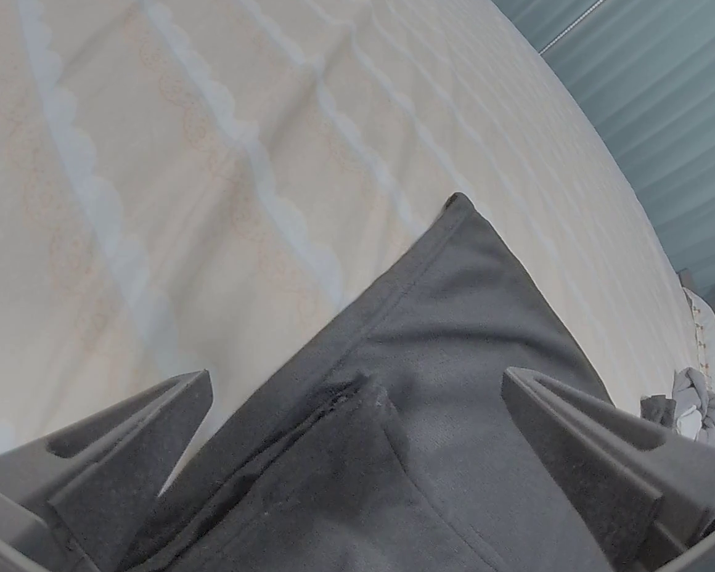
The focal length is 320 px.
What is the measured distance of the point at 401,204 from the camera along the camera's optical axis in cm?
19.9

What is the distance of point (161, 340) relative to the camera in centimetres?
10.9

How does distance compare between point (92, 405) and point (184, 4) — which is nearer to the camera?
point (92, 405)

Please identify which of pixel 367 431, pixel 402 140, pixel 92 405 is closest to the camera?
pixel 92 405

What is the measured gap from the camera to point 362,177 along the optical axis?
7.34 inches

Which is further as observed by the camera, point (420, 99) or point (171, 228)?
point (420, 99)

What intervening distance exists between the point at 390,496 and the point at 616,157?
1631 millimetres

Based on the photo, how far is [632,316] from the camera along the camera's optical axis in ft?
1.39

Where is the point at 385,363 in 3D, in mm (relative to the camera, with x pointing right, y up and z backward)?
(13, -38, -155)

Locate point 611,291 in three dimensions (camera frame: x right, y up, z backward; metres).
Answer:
(0.360, -0.023, -0.389)

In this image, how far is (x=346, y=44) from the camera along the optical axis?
0.22m

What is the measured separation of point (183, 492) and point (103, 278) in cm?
8.2

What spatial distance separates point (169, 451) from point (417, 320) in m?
0.13

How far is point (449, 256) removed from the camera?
20.2 centimetres

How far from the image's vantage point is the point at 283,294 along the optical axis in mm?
141

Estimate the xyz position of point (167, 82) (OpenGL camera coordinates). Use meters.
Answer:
(-0.101, 0.102, -0.129)

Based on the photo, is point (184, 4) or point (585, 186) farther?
point (585, 186)

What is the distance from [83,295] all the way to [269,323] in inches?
2.90

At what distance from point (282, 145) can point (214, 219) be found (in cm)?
6.1

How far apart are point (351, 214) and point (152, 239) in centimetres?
10.2

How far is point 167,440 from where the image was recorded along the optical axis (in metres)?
0.07

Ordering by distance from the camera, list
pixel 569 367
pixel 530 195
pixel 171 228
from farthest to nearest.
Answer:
1. pixel 530 195
2. pixel 569 367
3. pixel 171 228

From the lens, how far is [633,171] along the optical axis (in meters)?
1.10
